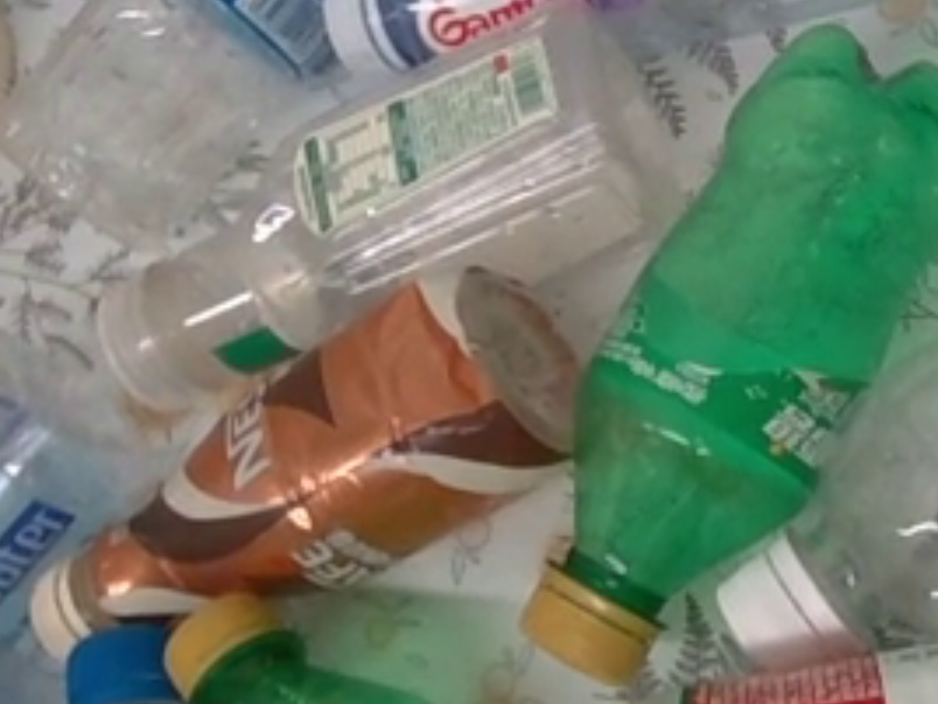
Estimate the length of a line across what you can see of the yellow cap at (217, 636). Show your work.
True size ~ 2.8 cm
Edge pixels: (170, 671), (263, 603)
Apparent size = sqrt((263 - 170)**2 + (671 - 603)**2) = 115 px
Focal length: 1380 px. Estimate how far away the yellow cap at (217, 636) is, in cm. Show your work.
Distance = focal length * true size / apparent size = 1380 * 2.8 / 115 = 33.6 cm
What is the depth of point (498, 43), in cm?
35.1
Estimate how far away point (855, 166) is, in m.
0.312
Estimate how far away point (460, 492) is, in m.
0.328
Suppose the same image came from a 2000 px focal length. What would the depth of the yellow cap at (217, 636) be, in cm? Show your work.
Distance = focal length * true size / apparent size = 2000 * 2.8 / 115 = 48.7 cm
